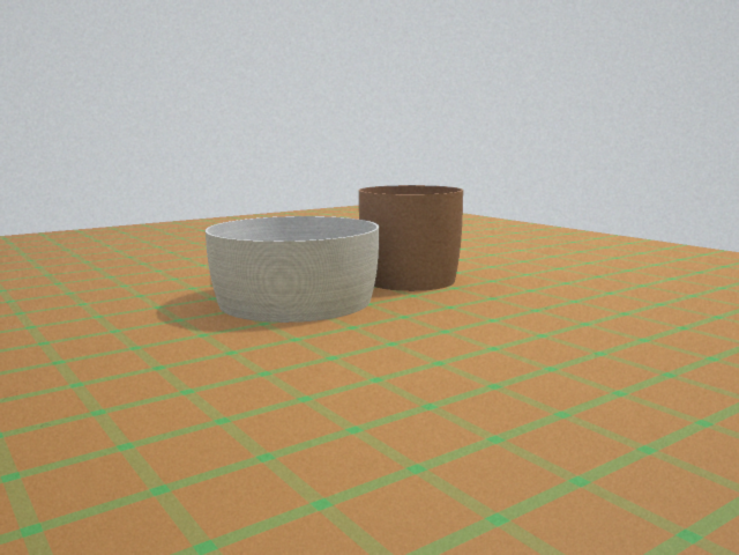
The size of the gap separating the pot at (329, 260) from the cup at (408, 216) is 0.8cm.
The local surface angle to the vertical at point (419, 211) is 0°.
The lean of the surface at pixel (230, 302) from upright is 13°.
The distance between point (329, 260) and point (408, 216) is 10.9cm.
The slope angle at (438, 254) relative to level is 85°.
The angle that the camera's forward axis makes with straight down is 77°.
